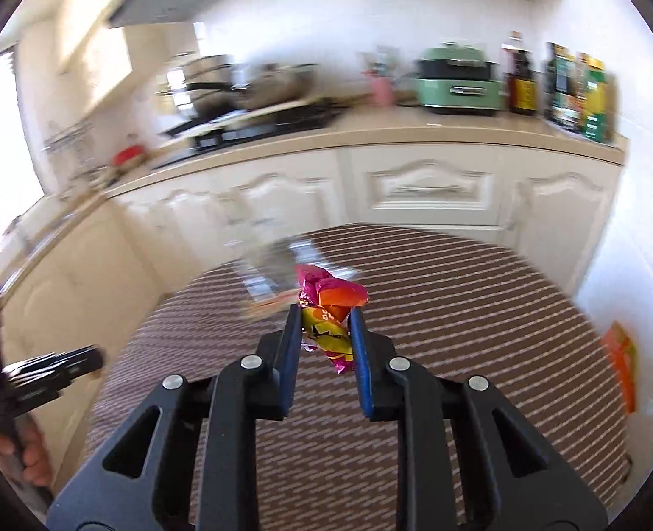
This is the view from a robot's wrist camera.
depth at the spot at (459,60): 41 centimetres
Euclidean the spot at (520,240)–the spot at (325,239): 57 centimetres
the spot at (233,205) rearward offset from the spot at (325,239): 42 centimetres
the spot at (520,240) camera range: 56 centimetres
lens-to-spot at (253,184) distance: 70 centimetres
the spot at (246,367) to the spot at (233,205) dist: 78 centimetres
